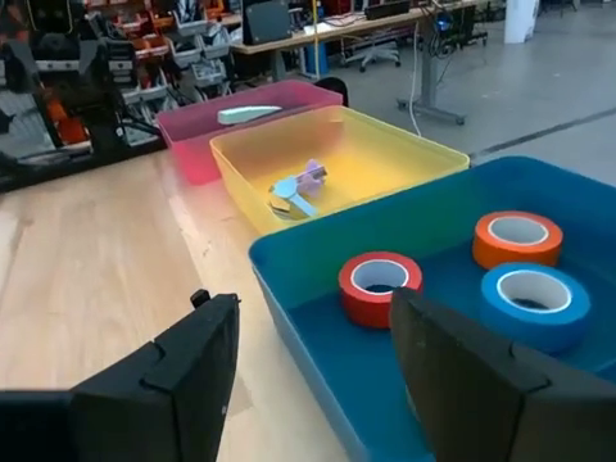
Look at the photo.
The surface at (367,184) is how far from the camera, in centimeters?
The camera is 49.6cm from the surface at (367,184).

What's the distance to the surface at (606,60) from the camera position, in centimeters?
I'd say 383.7cm.

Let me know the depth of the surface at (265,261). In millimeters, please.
I'd say 299mm.

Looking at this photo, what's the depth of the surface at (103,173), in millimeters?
The camera is 646mm from the surface at (103,173).

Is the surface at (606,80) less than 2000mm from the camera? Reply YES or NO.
NO

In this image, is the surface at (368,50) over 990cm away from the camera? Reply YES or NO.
NO

